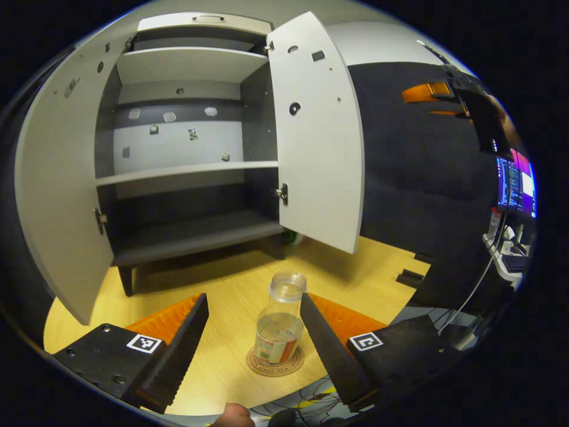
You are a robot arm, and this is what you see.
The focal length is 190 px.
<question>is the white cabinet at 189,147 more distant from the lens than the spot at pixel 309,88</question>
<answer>Yes.</answer>
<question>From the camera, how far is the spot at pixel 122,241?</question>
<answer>Maybe 35.9 cm.</answer>
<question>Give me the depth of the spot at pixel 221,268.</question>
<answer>Looks like 50.1 cm.</answer>
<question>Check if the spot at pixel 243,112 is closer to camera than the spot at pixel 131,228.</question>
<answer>No.</answer>
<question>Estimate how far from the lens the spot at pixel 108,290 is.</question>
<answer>Looks like 31.2 cm.</answer>
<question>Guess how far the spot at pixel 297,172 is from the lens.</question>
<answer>43.3 cm, roughly.</answer>
